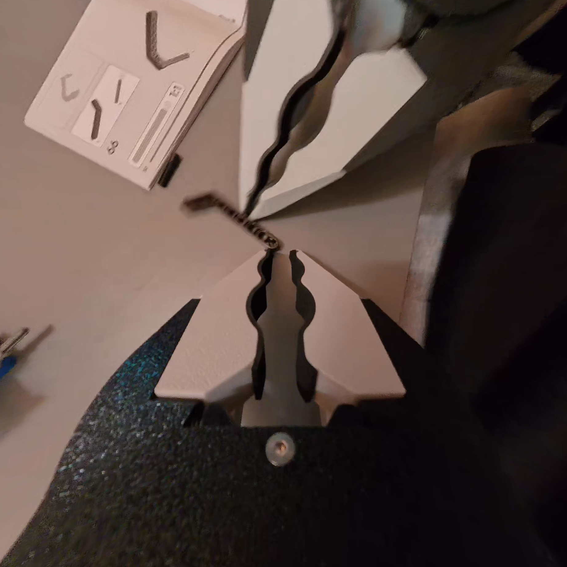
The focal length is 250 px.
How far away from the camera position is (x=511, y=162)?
0.154 m

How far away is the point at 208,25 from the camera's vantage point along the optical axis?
175 mm

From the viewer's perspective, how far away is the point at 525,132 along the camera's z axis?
0.194m

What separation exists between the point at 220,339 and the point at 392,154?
0.524 feet

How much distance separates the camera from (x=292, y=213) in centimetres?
15.8

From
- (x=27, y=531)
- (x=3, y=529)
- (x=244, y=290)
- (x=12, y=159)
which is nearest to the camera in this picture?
(x=27, y=531)

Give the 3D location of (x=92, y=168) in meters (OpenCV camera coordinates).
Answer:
(-0.128, -0.078, 0.165)

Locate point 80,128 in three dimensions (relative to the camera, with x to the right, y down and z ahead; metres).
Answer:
(-0.139, -0.107, 0.168)

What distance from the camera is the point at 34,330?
0.499ft

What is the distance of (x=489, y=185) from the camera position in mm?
158

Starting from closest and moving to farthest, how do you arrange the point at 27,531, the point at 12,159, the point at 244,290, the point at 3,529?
the point at 27,531 → the point at 244,290 → the point at 3,529 → the point at 12,159

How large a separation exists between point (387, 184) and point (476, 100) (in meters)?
0.127

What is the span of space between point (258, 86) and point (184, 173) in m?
0.081

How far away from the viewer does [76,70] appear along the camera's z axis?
0.172 meters

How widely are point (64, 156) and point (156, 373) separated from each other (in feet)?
0.611

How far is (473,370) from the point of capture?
0.140 m

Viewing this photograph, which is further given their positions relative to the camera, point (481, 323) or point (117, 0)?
point (117, 0)

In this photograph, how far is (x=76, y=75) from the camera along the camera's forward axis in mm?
171

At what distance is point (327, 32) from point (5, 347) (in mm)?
217

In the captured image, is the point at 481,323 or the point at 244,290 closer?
the point at 244,290

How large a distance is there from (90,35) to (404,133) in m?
0.232

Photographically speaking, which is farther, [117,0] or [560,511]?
[117,0]

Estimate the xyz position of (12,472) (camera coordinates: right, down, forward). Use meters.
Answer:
(-0.153, 0.106, 0.142)
